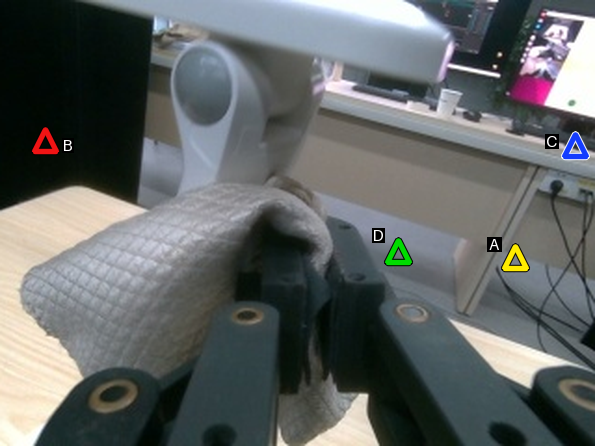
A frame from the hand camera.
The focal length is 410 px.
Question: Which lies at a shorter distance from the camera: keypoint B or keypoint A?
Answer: Keypoint B

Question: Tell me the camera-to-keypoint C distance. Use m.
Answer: 1.60 m

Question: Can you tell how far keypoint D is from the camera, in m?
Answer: 2.18 m

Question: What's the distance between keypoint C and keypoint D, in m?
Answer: 0.89 m

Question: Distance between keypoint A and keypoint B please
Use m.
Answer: 2.37 m

